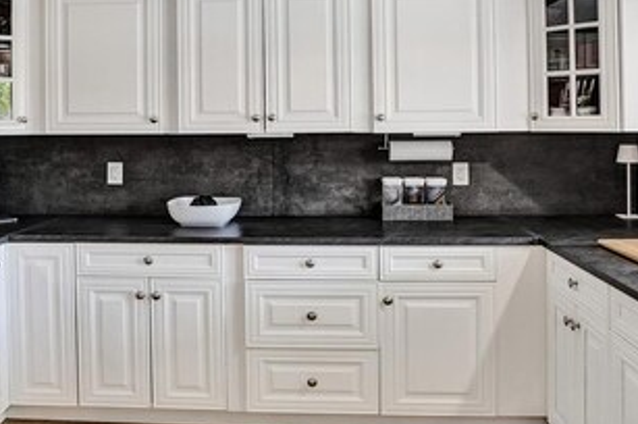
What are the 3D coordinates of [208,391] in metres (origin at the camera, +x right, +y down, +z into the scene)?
(-0.50, 0.78, 2.82)

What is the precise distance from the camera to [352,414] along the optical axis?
2.85 metres

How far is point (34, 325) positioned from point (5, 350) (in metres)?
0.16

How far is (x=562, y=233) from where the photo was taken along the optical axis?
109 inches

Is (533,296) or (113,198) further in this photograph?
(113,198)

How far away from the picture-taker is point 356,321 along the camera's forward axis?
2.76 meters

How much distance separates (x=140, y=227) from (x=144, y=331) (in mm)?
482

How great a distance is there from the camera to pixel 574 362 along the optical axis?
2491mm

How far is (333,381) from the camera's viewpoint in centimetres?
281

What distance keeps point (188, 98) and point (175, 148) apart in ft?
1.42

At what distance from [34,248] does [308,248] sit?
1.24 metres

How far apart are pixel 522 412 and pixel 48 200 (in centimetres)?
255

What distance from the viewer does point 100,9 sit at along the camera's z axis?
112 inches

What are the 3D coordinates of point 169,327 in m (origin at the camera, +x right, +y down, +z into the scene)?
(-0.67, 0.50, 2.78)

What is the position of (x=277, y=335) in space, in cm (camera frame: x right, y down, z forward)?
(-19, 52, 277)

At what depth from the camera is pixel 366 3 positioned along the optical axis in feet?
9.36

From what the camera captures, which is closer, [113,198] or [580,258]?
[580,258]

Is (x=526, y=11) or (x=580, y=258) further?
(x=526, y=11)

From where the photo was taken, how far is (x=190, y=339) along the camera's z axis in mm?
2788

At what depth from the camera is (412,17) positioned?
112 inches

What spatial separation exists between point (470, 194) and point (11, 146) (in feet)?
8.17
